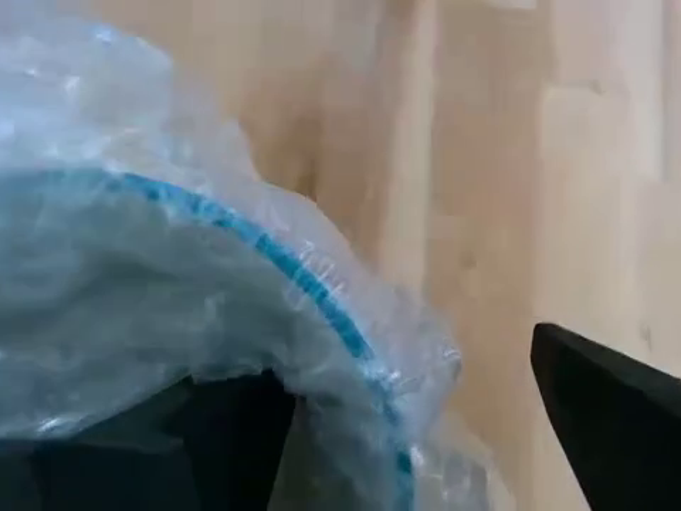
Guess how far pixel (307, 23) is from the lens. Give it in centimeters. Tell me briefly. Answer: Looking through the camera, pixel (307, 23) is about 18.8 centimeters away.
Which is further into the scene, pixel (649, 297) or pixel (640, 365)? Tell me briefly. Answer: Of the two, pixel (649, 297) and pixel (640, 365), the farther is pixel (649, 297).
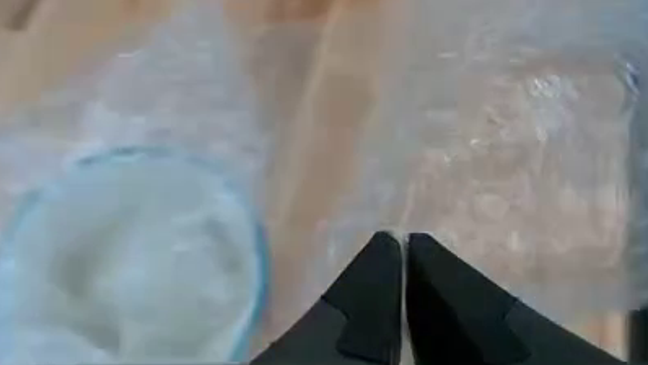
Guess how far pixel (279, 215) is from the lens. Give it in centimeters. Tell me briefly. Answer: Looking through the camera, pixel (279, 215) is about 28.2 centimeters away.
